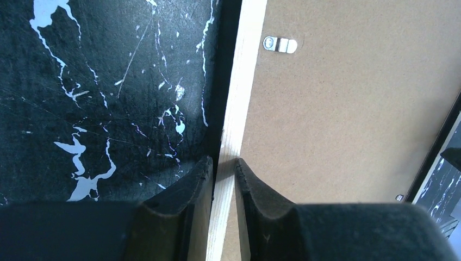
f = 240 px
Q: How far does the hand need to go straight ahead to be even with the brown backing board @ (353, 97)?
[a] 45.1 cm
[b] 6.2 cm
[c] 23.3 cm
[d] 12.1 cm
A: [b]
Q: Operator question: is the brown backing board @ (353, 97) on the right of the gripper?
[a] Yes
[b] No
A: [a]
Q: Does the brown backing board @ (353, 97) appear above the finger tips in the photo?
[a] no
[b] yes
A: [b]
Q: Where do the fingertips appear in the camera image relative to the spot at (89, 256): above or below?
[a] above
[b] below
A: [a]
